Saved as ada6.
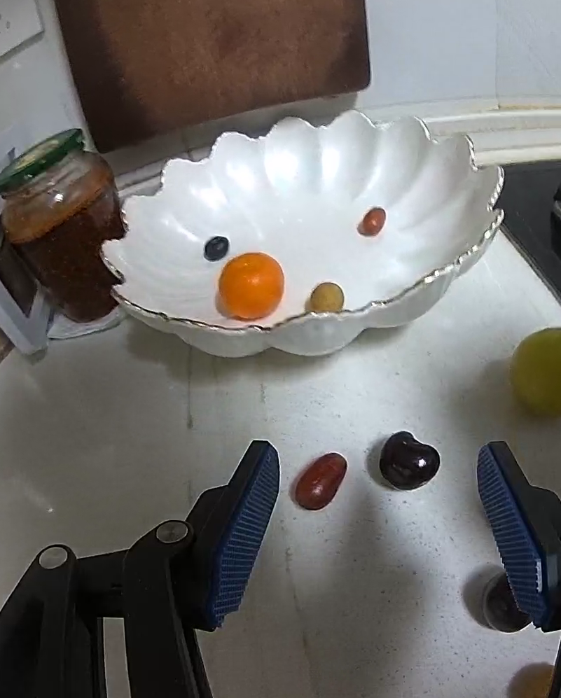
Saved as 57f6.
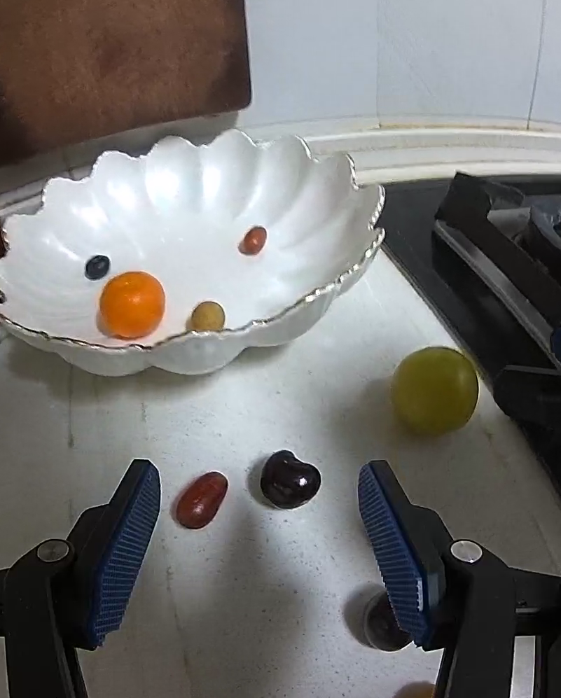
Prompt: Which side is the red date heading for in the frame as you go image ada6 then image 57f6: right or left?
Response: left

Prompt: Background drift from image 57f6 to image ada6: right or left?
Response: right

